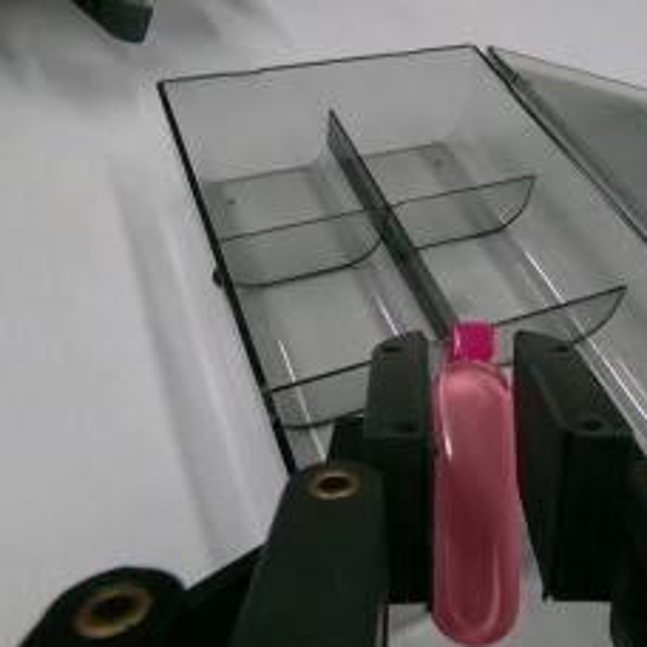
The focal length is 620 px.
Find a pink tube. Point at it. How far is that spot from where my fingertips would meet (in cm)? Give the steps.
Where the fingertips would meet: at (467, 376), depth ~ 11.2 cm
Pink tube: at (475, 543), depth ~ 8.2 cm
Ahead = object depth - fingertip depth = 8.2 - 11.2 = -3.0 cm
Right of the fingertips ~ -0.1 cm
Down from the fingertips ~ 2.0 cm
Straight-line distance = sqrt(ahead**2 + right**2 + down**2) = sqrt((-3.0)**2 + (-0.1)**2 + 2.0**2) = 3.6 cm
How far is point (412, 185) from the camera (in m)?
0.257
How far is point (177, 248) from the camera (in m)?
0.223
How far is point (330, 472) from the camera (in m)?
0.071
